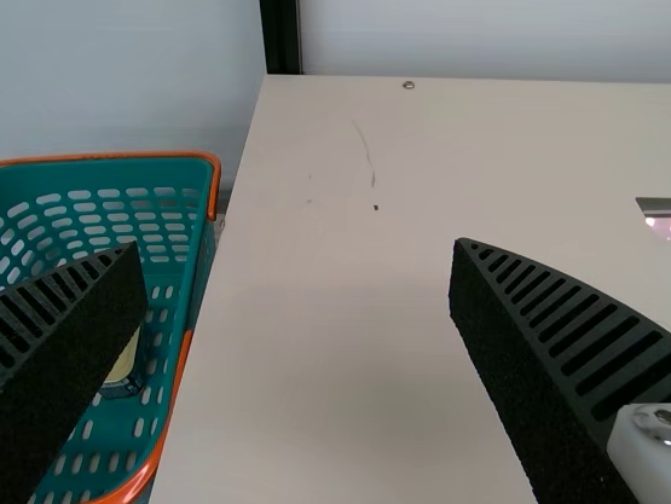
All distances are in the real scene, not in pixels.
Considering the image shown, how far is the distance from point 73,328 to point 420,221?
32.8 centimetres

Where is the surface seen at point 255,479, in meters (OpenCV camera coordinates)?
(-0.045, 0.127, 0.263)

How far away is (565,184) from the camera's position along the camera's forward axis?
16.82 inches

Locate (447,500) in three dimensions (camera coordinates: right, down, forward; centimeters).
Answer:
(6.1, 13.5, 25.7)

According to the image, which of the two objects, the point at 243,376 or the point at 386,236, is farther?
the point at 386,236

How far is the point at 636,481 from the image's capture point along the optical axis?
0.201 ft

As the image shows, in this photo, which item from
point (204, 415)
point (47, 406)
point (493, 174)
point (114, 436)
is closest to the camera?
point (47, 406)

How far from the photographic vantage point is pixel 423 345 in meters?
0.32

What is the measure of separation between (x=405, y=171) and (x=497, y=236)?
0.10 metres

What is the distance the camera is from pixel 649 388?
74 mm

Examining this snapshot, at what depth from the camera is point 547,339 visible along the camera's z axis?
0.292 ft

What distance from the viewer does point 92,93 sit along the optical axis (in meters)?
0.64

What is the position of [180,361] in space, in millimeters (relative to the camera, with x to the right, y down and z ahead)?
(-109, 77, 329)

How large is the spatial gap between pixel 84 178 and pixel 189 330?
29.8cm

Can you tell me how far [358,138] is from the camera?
1.544 feet

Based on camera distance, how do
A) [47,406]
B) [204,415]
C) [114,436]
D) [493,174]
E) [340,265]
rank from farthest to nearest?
1. [114,436]
2. [493,174]
3. [340,265]
4. [204,415]
5. [47,406]

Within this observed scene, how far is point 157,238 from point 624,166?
0.54m

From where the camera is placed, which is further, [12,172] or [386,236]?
[12,172]

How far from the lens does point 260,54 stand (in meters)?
0.59

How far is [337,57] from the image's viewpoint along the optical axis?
581 mm

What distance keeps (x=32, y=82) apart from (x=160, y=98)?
174 mm

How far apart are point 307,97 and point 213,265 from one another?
248 millimetres
